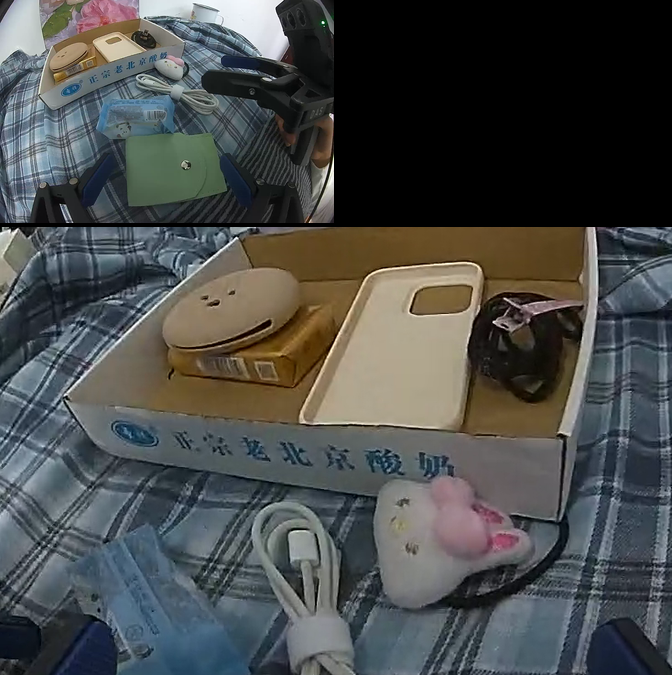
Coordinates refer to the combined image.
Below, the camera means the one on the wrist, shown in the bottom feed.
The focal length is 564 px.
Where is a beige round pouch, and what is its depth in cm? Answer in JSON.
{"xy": [231, 308], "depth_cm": 29.6}
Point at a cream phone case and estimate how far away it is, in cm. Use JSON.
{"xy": [396, 346], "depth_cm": 28.4}
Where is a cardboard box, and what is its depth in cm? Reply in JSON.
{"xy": [331, 442], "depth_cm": 19.7}
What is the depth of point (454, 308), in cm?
29.9
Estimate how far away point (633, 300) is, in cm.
26.8
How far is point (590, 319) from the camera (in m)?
0.201
